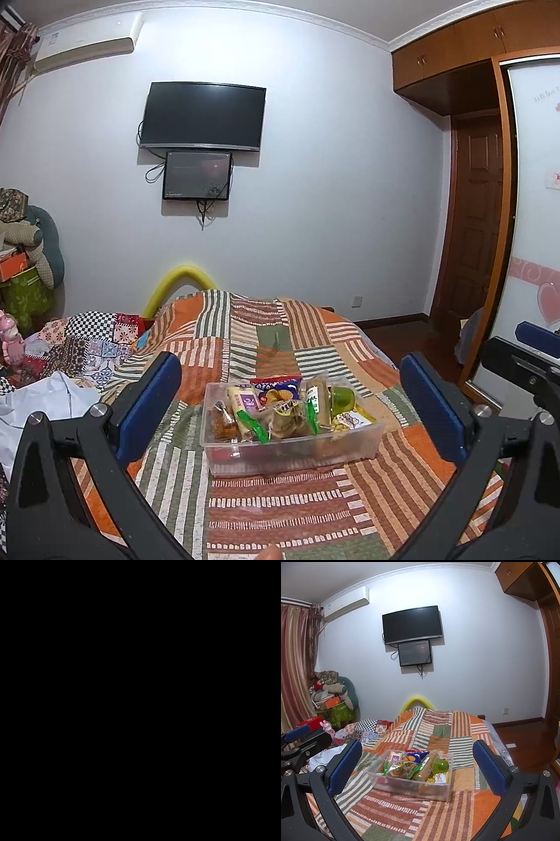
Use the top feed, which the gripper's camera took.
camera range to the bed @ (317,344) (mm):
784
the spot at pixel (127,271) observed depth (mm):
1478
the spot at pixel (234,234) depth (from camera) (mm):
1630
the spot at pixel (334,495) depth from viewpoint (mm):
264
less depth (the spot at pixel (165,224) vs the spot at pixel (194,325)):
spot at pixel (194,325)
